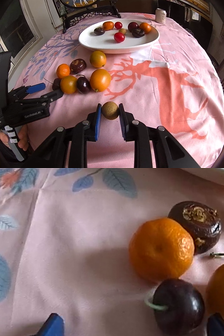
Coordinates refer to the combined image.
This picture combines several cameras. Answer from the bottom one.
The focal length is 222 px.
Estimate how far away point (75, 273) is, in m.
0.137
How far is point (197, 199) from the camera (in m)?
0.185
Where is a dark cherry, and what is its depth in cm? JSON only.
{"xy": [179, 312], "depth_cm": 10.7}
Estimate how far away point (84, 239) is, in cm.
15.2
